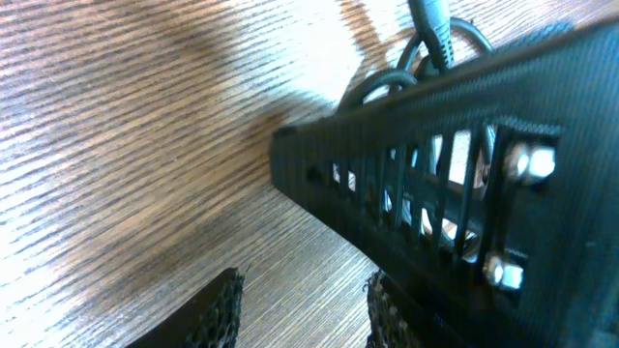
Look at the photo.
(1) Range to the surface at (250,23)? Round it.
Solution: 4 in
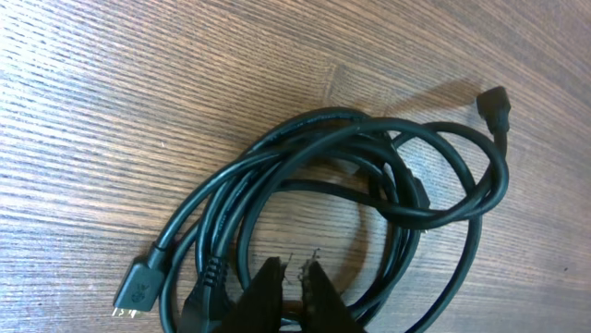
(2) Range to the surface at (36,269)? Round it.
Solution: 5 in
